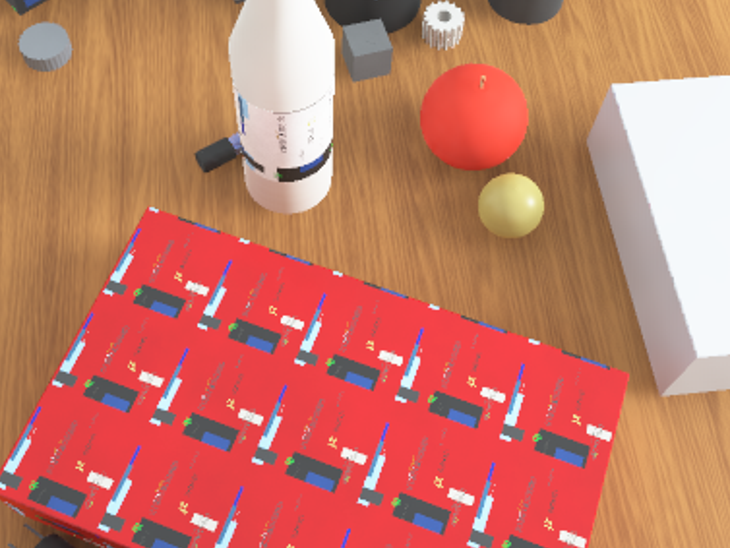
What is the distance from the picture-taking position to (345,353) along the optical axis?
1.757 ft

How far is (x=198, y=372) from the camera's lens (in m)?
0.526

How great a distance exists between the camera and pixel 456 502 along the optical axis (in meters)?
0.501

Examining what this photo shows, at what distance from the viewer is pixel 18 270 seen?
1.989 ft

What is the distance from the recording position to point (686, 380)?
1.849 ft

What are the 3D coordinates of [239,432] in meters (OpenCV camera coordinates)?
(-0.069, 0.086, 0.512)

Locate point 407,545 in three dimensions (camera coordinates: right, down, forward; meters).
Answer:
(0.022, 0.140, 0.490)

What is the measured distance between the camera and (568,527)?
0.498 meters

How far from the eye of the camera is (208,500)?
49.5 centimetres

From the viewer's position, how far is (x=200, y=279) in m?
0.552

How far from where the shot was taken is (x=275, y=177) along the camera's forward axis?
593 mm

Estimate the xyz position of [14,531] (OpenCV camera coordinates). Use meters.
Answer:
(-0.199, 0.146, 0.533)

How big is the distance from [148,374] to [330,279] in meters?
0.118
